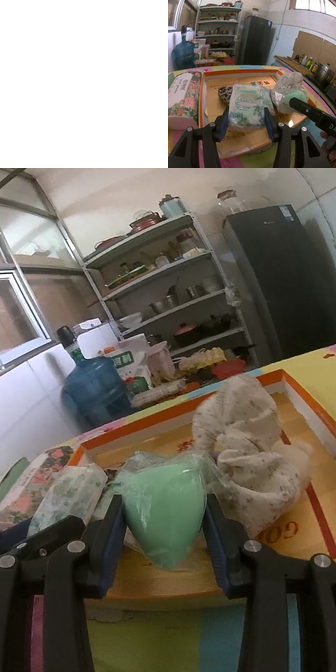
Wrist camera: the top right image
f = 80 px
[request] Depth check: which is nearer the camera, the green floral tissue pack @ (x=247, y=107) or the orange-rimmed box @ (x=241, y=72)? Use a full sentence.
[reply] Comparing the green floral tissue pack @ (x=247, y=107) and the orange-rimmed box @ (x=241, y=72), the smaller distance from the camera belongs to the green floral tissue pack.
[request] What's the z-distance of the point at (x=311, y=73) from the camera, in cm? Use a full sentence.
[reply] The point at (x=311, y=73) lies at roughly 94.8 cm from the camera.
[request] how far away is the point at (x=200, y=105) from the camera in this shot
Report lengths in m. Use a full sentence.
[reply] Along the camera's viewing axis, the point at (x=200, y=105) is 0.120 m out.
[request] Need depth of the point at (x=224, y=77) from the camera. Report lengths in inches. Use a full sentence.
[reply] The estimated depth of the point at (x=224, y=77) from the camera is 9.8 in.
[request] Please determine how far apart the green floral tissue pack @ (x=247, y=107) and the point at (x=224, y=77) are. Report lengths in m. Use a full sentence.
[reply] Measured point to point, the green floral tissue pack @ (x=247, y=107) and the point at (x=224, y=77) are 0.175 m apart.
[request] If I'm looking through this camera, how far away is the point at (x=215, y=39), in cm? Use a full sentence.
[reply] Along the camera's viewing axis, the point at (x=215, y=39) is 162.7 cm out.
